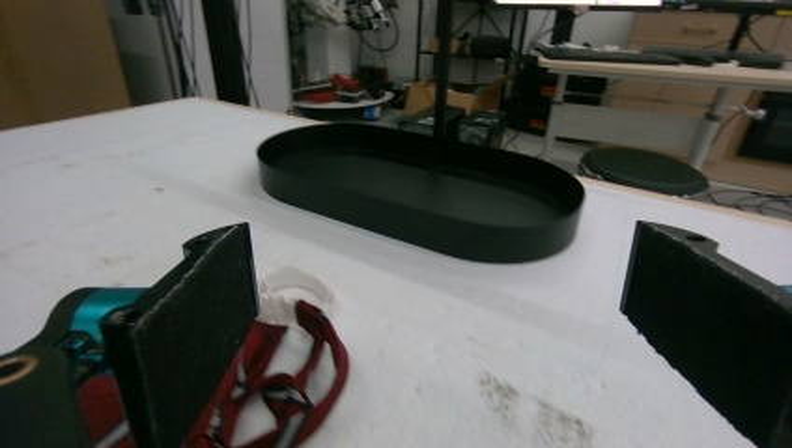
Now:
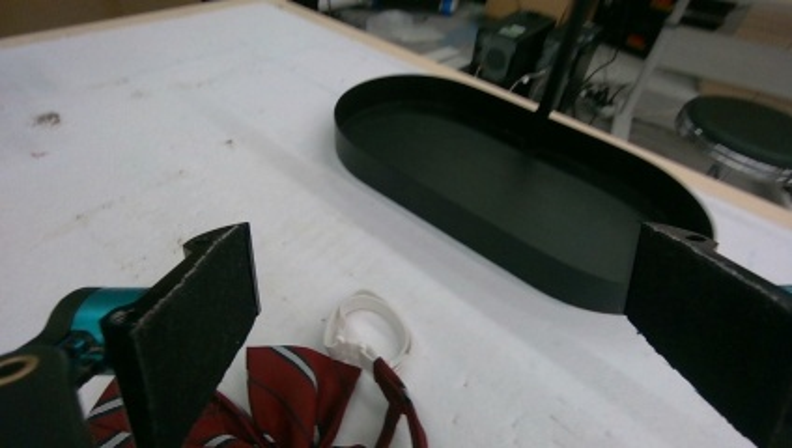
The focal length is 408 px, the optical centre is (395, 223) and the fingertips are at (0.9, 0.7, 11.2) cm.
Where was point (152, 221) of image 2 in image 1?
[77, 249]
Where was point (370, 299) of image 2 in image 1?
[295, 273]
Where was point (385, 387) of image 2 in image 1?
[308, 322]
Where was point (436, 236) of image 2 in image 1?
[356, 231]
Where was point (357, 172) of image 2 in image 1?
[281, 196]
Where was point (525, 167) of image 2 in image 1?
[434, 179]
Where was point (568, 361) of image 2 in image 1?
[481, 299]
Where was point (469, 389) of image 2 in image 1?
[392, 329]
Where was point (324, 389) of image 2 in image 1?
[250, 340]
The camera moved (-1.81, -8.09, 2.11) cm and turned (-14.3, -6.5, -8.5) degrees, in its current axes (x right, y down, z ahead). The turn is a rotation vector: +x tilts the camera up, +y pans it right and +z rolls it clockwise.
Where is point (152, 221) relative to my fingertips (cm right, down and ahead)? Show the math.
In image 1: (77, 249)
Lens distortion: small
With the camera's turn undone = (77, 249) rotated by (14.3, 6.5, 8.5) degrees = (145, 106)
Shift in y = 106 - 221 = -115 px
Pixels from centre = 106 - 223 = -117 px
Depth = (focal length * move down - pixels from centre * move ahead) / shift = (408 * (-8.09) - (-117) * 2.11) / (-115) = (-3300.72 - (-246.87)) / (-115) = -3053.85 / (-115) = 26.6 cm
Right of the camera: about -16.1 cm
Down from the camera: about -0.1 cm
From the fingertips = (right, down, depth) - fingertips = (-16.1, -0.1, 26.6) - (0.9, 0.7, 11.2) = (-17.0, -0.8, 15.4) cm
If I closed now, would that point be between the fingertips? no
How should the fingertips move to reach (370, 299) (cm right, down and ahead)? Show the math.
In image 1: (295, 273)
Lens distortion: small
With the camera's turn undone = (295, 273) rotated by (14.3, 6.5, 8.5) degrees = (344, 159)
Shift in y = 159 - 299 = -140 px
Pixels from centre = 159 - 223 = -64 px
Depth = (focal length * move down - pixels from centre * move ahead) / shift = (408 * (-8.09) - (-64) * 2.11) / (-140) = (-3300.72 - (-135.04)) / (-140) = -3165.68 / (-140) = 22.6 cm
Right of the camera = (x - centre x) * depth / focal length = (370 - 395) * 22.6 / 408 = -1.4 cm
Down from the camera = (y - centre y) * depth / focal length = (299 - 223) * 22.6 / 408 = 4.2 cm
From the fingertips = (right, down, depth) - fingertips = (-1.4, 4.2, 22.6) - (0.9, 0.7, 11.2) = (-2.3, 3.5, 11.4) cm
If I closed now, would that point be between the fingertips? no
